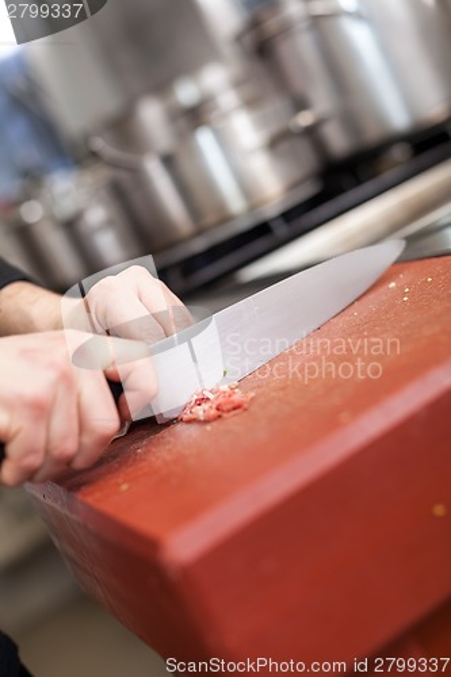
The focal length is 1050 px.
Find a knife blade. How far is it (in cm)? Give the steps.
Location: (262, 326)
Edges: (153, 400), (402, 243)
Span in the image = sqrt((402 - 153)^2 + (400 - 243)^2) = 294 px
True span ≈ 20.3 cm
Depth = focal length * true span / span in the image = 1050 * 20.3 / 294 = 72.5 cm
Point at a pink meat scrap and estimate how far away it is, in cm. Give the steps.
Location: (216, 404)
Edges: (179, 416), (253, 393)
Span in the image = sqrt((253 - 179)^2 + (416 - 393)^2) = 77 px
True span ≈ 4.8 cm
Depth = focal length * true span / span in the image = 1050 * 4.8 / 77 = 65.5 cm
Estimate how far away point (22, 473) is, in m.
0.611
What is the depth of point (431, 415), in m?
0.555
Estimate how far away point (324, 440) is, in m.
0.534
